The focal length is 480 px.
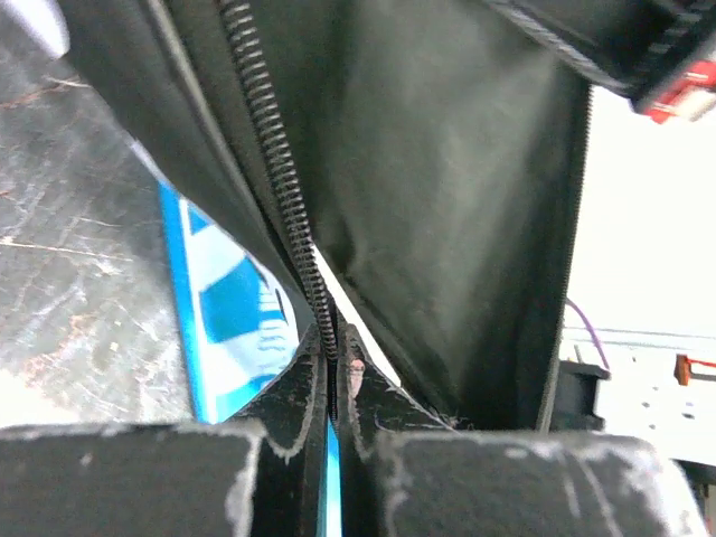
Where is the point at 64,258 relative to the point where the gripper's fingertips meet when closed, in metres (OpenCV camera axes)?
(-0.129, -0.024, 0.069)

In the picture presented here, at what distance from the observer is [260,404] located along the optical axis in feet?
0.274

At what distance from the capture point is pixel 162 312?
258mm

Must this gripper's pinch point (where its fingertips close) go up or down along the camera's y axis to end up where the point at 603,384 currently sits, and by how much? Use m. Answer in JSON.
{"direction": "down", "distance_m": 0.086}

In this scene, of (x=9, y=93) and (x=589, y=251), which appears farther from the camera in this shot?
(x=589, y=251)

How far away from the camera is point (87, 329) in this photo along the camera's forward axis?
22.6cm

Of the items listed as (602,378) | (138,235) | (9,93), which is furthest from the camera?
(602,378)

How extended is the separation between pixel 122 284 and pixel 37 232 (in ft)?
0.151

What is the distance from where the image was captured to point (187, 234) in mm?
253

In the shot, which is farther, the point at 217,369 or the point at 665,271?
the point at 665,271

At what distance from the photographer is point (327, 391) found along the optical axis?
0.316 ft

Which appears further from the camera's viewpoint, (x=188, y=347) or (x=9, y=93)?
(x=188, y=347)

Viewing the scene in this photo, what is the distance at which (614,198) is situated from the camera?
25.59 inches

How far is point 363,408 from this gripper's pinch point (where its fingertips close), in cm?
6.8

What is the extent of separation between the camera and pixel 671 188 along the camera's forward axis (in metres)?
0.607

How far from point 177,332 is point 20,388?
79mm

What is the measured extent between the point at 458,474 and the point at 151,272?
0.251 m

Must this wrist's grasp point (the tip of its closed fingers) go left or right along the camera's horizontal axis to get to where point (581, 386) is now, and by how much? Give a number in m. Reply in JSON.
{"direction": "right", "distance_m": 0.212}

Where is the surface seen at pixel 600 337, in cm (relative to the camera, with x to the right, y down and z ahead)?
(40.2, 11.5, 81.7)

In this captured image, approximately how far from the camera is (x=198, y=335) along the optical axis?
0.849 feet

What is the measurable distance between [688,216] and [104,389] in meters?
0.683

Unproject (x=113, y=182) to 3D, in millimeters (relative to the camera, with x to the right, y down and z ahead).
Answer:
(-122, -43, 236)

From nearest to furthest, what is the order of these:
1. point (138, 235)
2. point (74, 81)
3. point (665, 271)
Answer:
point (74, 81)
point (138, 235)
point (665, 271)

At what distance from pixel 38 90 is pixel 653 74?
23.9 cm

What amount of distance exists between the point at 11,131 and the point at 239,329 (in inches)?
5.71

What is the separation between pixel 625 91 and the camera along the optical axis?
145 millimetres

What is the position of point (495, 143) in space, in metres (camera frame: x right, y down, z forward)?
(0.051, -0.047, 0.183)
